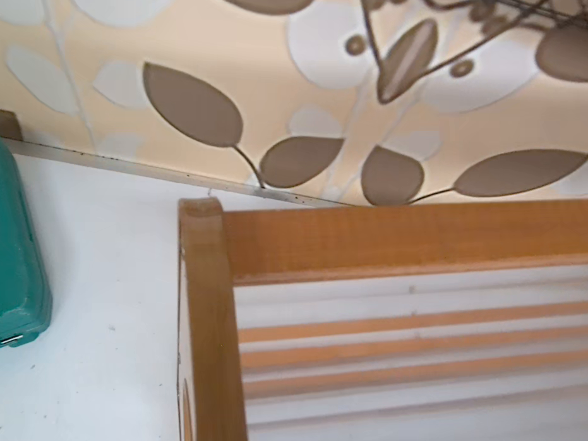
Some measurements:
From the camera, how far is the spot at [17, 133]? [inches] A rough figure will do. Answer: About 17in
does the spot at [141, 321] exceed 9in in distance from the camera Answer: Yes
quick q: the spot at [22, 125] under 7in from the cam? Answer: No
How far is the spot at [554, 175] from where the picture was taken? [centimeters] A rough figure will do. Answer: About 48cm
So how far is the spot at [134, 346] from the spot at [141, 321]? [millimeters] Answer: About 23mm
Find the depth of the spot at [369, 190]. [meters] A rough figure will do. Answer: About 0.51m
